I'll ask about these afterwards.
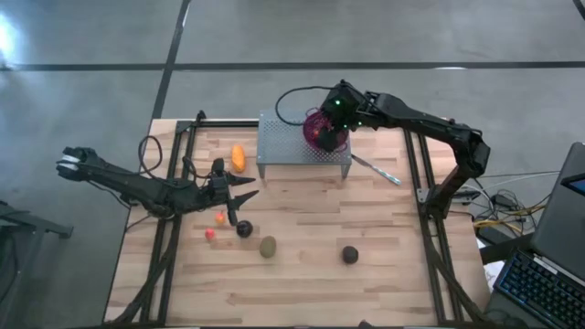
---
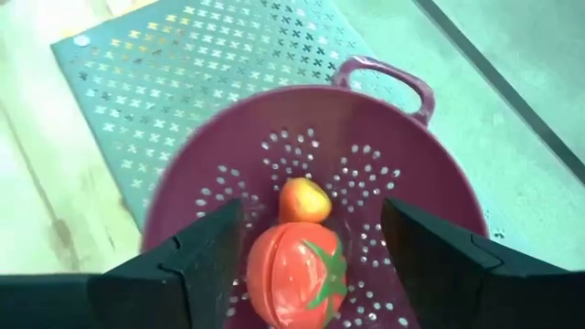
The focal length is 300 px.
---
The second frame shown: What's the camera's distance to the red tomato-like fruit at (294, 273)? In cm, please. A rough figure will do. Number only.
15
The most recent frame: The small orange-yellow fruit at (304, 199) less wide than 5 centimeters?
Yes.
